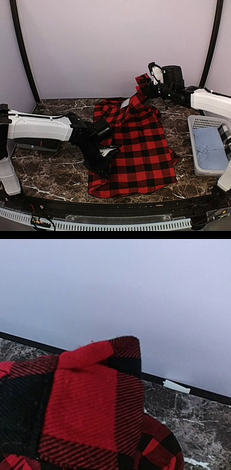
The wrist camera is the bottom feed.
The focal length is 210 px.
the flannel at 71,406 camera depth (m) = 0.062
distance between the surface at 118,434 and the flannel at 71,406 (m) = 0.017
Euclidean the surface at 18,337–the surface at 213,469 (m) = 0.556
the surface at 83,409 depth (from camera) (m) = 0.063
